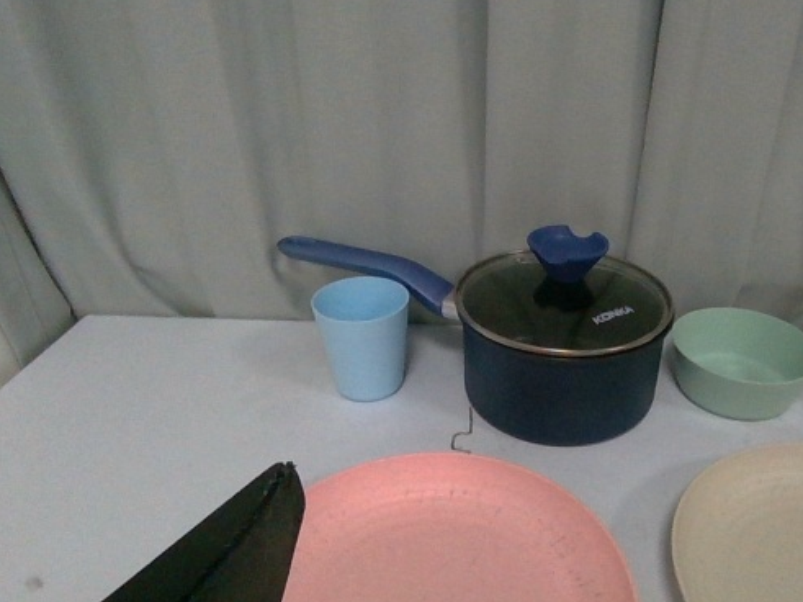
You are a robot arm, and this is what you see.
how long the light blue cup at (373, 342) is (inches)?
4.1
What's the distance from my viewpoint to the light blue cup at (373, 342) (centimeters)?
50.8
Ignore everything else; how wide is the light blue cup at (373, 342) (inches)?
2.6
